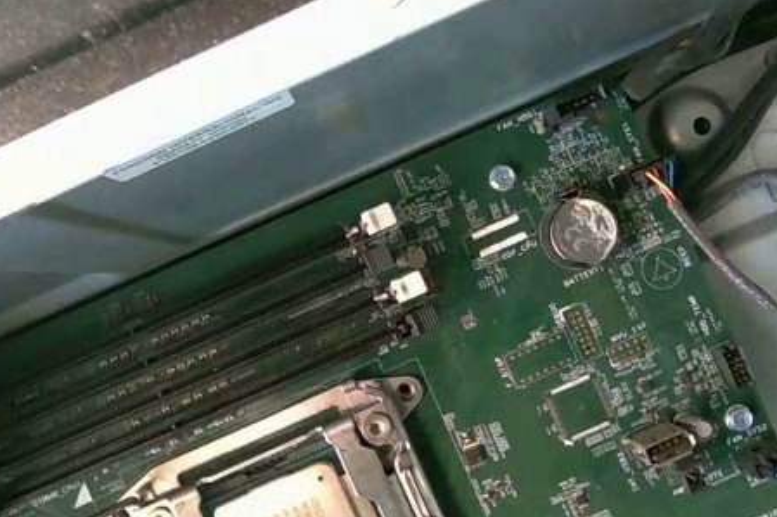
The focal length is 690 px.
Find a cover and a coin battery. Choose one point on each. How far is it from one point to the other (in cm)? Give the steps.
Cover: pixel (386, 479), depth ≈ 19.8 cm
Coin battery: pixel (589, 223), depth ≈ 19.8 cm
Offset in the image plane ≈ 9.4 cm
Depth offset = 19.8 − 19.8 = 0.0 cm
Distance = √(offset in the image plane² + depth offset²) = √(9.4² + 0.0²) = 9.4 cm
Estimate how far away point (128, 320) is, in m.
0.205
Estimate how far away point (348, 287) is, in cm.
20.2
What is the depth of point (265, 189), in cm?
17.1
